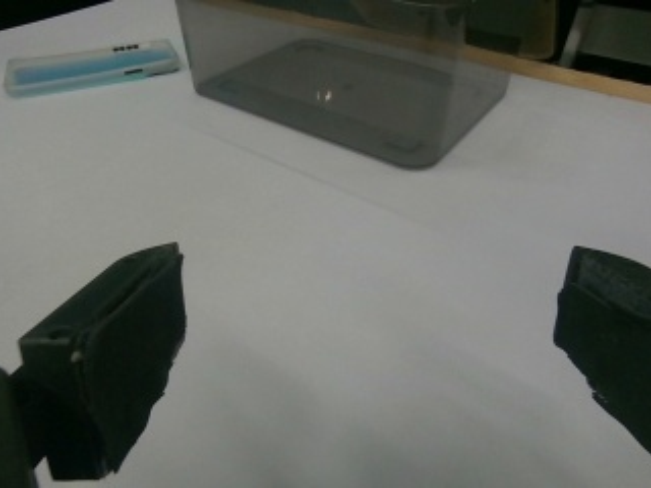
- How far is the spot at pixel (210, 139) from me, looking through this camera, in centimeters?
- around 31.6 cm
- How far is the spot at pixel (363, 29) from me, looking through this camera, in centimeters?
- around 24.5 cm
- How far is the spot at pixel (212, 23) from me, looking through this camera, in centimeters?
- around 31.2 cm
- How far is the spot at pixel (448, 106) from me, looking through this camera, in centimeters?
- around 26.1 cm
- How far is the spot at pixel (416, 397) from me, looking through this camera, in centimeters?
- around 17.2 cm
